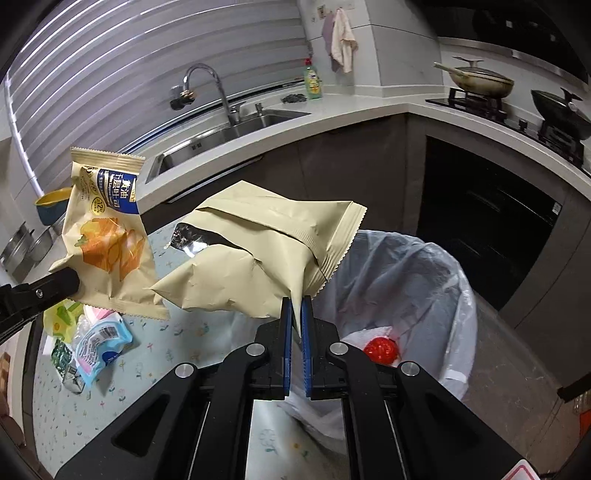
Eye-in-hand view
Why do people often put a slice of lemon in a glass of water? It gives the water a fresh, slightly sour taste.
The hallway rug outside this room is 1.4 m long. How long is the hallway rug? 1.4 m
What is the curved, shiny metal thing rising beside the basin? A faucet
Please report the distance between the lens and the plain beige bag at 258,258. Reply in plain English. The plain beige bag at 258,258 sits about 131 mm away.
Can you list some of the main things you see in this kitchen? Sink, faucet, stove, pots, bin, snack packets
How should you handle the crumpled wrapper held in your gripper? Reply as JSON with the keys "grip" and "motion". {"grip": "keep it firmly pinched so it does not slip", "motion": "move slowly and avoid shaking out any crumbs"}
